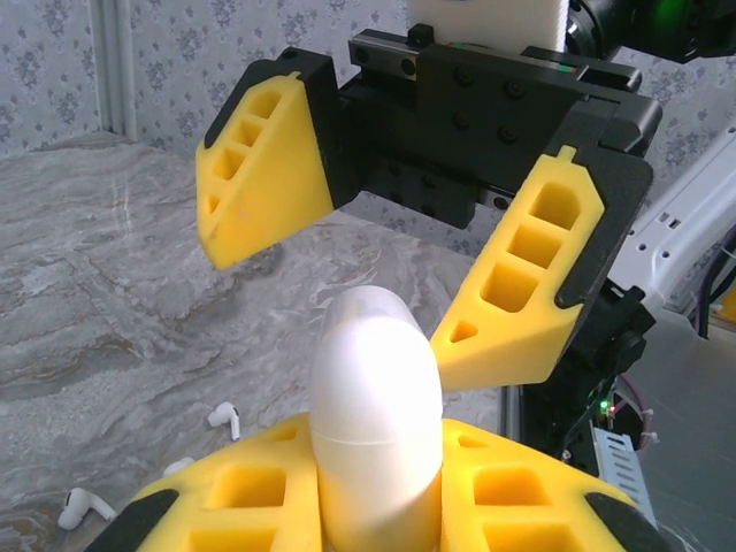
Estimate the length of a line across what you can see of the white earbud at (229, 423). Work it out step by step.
Real span ≈ 2.8 cm
Edge pixels: (215, 409), (239, 433)
Span in the image = √((239 − 215)² + (433 − 409)²) = 34 px
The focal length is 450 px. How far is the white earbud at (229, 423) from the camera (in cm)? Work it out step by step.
Distance = focal length × real span ÷ span in the image = 450 × 2.8 ÷ 34 = 37.1 cm
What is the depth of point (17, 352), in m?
0.37
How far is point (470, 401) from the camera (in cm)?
44.9
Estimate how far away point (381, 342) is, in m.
0.07
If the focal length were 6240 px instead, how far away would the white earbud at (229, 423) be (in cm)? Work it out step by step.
Distance = focal length × real span ÷ span in the image = 6240 × 2.8 ÷ 34 = 513.9 cm
